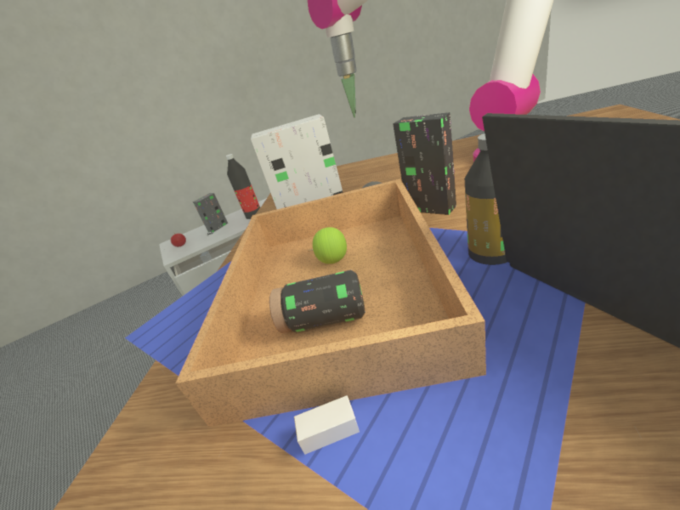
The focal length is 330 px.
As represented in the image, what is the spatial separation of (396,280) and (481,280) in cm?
11.7

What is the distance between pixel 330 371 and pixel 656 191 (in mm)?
304

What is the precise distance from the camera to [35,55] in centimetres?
198.7

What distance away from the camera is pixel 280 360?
1.043ft

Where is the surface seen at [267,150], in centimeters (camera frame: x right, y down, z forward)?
(-14.7, -21.2, 67.4)

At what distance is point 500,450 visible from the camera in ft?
0.908

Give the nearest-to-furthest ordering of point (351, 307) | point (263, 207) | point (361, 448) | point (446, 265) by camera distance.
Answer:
point (361, 448), point (446, 265), point (351, 307), point (263, 207)

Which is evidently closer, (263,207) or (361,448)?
(361,448)

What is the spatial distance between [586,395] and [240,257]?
46.2 centimetres

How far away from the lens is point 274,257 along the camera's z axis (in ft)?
2.142

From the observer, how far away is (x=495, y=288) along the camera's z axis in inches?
17.19

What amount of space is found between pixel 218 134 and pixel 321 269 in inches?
96.75

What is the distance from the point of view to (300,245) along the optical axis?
0.668 meters

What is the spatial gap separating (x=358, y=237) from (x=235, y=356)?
31.1 cm

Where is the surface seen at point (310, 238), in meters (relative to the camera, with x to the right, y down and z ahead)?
(-0.060, -0.034, 0.683)

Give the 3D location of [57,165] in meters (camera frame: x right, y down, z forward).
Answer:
(-1.873, -0.594, 2.208)

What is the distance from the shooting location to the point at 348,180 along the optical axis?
0.936 metres

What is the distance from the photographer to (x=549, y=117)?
0.952 feet

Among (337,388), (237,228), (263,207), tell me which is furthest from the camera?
(237,228)

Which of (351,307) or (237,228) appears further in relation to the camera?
(237,228)

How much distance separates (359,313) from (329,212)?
0.294 meters

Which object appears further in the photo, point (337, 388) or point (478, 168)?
point (478, 168)

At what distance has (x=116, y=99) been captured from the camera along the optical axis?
224.4cm
